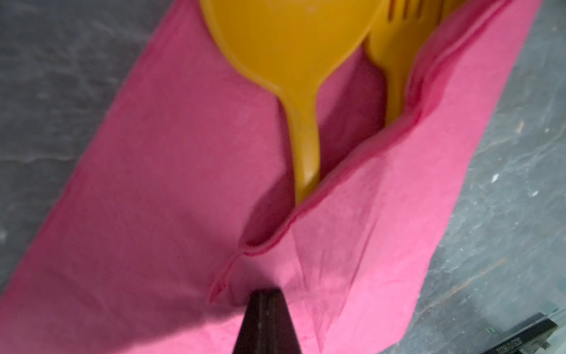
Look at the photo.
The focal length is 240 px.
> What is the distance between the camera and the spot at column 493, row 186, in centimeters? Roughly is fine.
13 centimeters
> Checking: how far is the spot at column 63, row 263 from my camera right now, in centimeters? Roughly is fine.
6 centimeters
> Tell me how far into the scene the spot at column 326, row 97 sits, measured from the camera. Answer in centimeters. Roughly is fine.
7 centimeters
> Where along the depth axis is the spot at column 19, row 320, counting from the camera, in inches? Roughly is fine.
2 inches
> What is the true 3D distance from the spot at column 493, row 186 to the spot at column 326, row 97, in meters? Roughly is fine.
0.12 meters
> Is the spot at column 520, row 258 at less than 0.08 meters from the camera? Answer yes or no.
No
